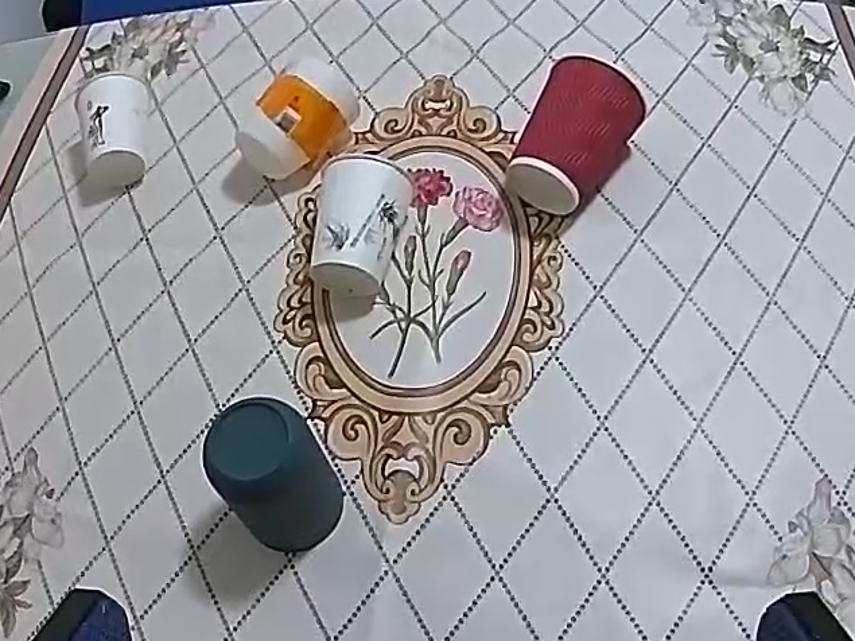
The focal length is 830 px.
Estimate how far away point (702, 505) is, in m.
0.531
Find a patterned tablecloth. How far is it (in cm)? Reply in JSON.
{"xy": [716, 399], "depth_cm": 56.7}
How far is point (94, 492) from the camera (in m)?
0.567
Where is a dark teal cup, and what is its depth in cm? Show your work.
Location: (272, 473)
Edge pixels: (226, 505), (321, 445)
Size in the image = √((321 - 226)² + (505 - 445)²) = 112 px
Real size ≈ 6.6 cm
Distance = focal length × real size / size in the image = 830 × 6.6 / 112 = 48.9 cm
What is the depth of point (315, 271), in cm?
59.7
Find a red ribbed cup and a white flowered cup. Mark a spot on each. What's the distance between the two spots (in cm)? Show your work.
Red ribbed cup: pixel (575, 129), depth ≈ 61.0 cm
White flowered cup: pixel (356, 226), depth ≈ 59.0 cm
Offset across the image ≈ 18.2 cm
Depth offset = 61.0 - 59.0 = 2.0 cm
Straight-line distance = √(offset across the image² + depth offset²) = √(18.2² + 2.0²) = 18.3 cm
